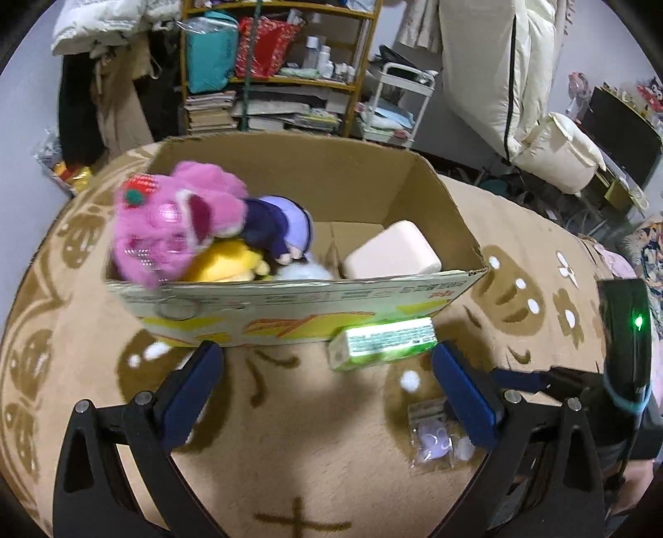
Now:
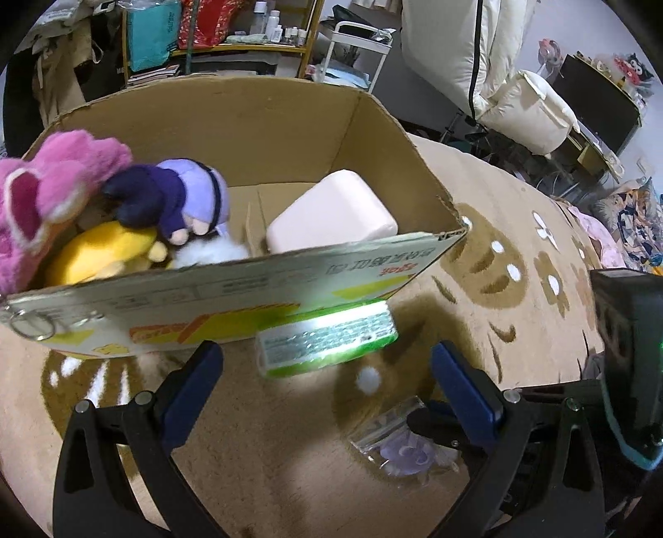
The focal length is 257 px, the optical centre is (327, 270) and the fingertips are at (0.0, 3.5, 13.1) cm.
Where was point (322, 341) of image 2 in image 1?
[387, 341]
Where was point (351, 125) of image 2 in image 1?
[407, 181]
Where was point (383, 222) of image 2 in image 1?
[432, 261]
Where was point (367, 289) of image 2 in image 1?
[420, 307]
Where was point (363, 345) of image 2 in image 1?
[413, 346]
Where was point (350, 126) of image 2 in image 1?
[406, 181]
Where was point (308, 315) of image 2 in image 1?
[377, 323]
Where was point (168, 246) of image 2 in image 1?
[272, 265]
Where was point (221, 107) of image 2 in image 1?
[313, 160]
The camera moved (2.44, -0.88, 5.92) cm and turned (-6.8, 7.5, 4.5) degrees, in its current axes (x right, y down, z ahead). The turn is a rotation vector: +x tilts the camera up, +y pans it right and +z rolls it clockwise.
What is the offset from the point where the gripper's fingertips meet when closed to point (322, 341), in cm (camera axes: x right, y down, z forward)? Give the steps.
In image 1: (387, 341)
Lens distortion: small
With the camera's turn undone = (387, 341) rotated by (6.8, -7.5, -4.5) degrees = (355, 304)
Disparity in y = 304 - 341 = -37 px
Pixels from centre = 304 - 270 = 34 px
Depth = (focal length * move down - pixels from centre * move ahead) / disparity = (257 * (-0.88) - 34 * 5.92) / (-37) = (-226.16 - 201.28) / (-37) = -427.44 / (-37) = 11.6 cm
Right of the camera = (x - centre x) * depth / focal length = (322 - 327) * 11.6 / 257 = -0.2 cm
Down from the camera = (y - centre y) * depth / focal length = (341 - 270) * 11.6 / 257 = 3.2 cm
From the fingertips = (right, down, depth) - fingertips = (-0.2, 3.2, 11.6) - (0.0, 3.5, 13.1) = (-0.2, -0.3, -1.5) cm
Between the fingers? yes
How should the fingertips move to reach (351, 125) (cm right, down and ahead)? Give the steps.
In image 1: (407, 181)
Lens distortion: too large to triangulate
Depth ≈ 18.7 cm
Right of the camera ≈ 2.0 cm
Down from the camera ≈ -12.0 cm
From the fingertips = (right, down, depth) - fingertips = (2.0, -12.0, 18.7) - (0.0, 3.5, 13.1) = (2.0, -15.5, 5.6) cm
Between the fingers? no
